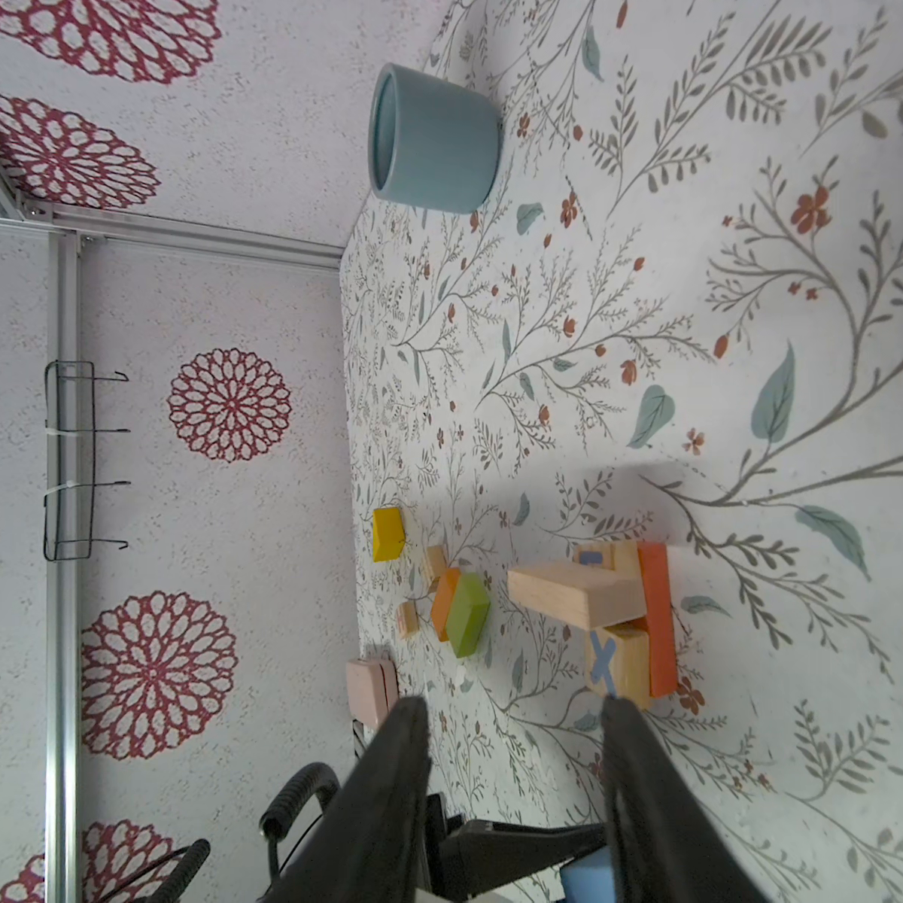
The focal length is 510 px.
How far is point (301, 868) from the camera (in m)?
0.06
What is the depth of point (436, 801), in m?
0.26
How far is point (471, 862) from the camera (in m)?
0.22
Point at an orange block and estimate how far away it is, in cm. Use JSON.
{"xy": [451, 575], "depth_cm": 42.7}
